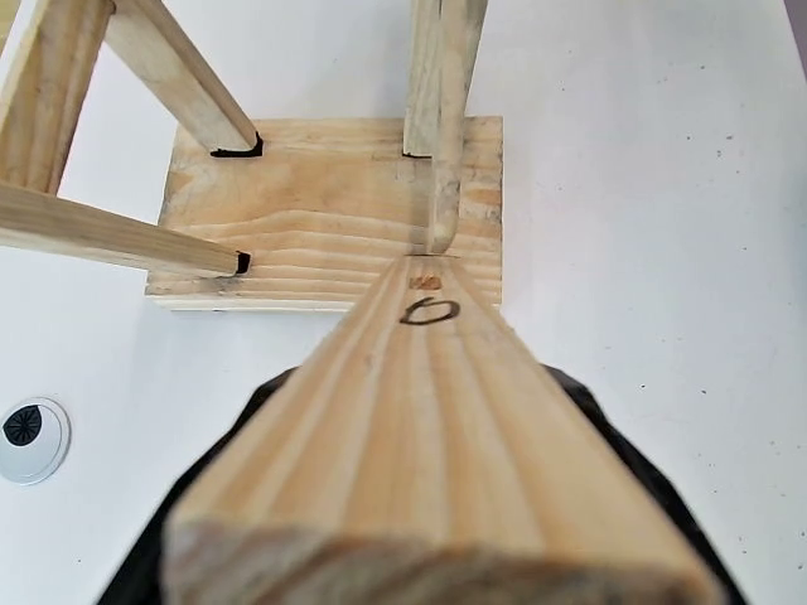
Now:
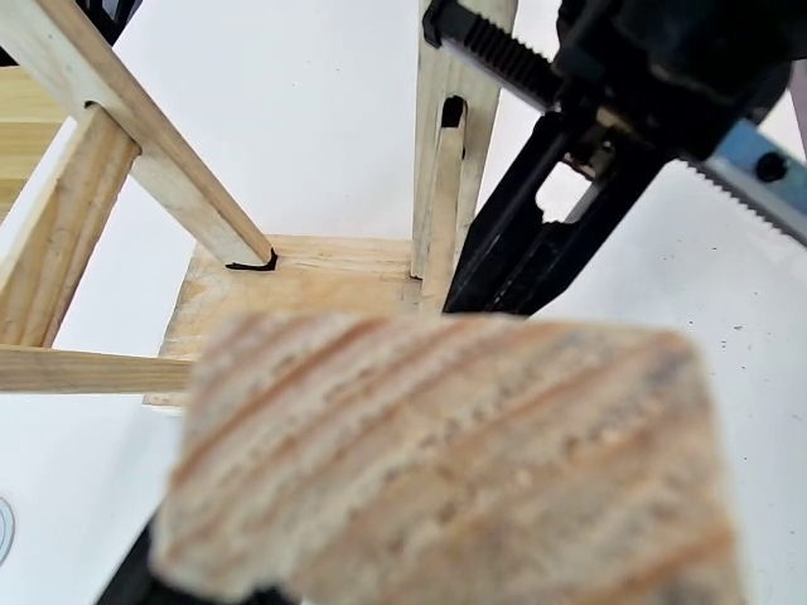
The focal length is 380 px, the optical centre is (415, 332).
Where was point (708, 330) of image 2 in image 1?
[704, 143]
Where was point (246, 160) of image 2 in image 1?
[241, 46]
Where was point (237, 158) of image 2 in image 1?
[231, 44]
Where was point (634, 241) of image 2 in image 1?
[631, 71]
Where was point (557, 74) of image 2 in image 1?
out of view
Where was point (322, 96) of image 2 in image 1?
out of view
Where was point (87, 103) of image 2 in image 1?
out of view
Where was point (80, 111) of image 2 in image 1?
out of view
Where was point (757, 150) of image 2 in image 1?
out of view
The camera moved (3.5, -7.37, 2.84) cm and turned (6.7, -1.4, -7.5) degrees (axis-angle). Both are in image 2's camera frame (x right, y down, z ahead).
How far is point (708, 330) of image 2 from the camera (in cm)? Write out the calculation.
Match in image 1: (704, 143)
Lens distortion: small
Without the rotation = (704, 143) rotated by (-6.7, 1.4, 7.5) degrees = (725, 231)
Disparity in y = 231 - 330 = -99 px
Pixels from centre = 231 - 332 = -101 px
Depth = (focal length · move down - pixels from centre · move ahead) / disparity = (380 · (-7.37) - (-101) · 2.84) / (-99) = (-2800.6 - (-286.84)) / (-99) = -2513.76 / (-99) = 25.4 cm
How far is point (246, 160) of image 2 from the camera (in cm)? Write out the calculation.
Match in image 1: (241, 46)
Lens distortion: small
Without the rotation = (241, 46) rotated by (-6.7, 1.4, 7.5) degrees = (298, 95)
Disparity in y = 95 - 160 = -65 px
Pixels from centre = 95 - 332 = -237 px
Depth = (focal length · move down - pixels from centre · move ahead) / disparity = (380 · (-7.37) - (-237) · 2.84) / (-65) = (-2800.6 - (-673.08)) / (-65) = -2127.52 / (-65) = 32.7 cm
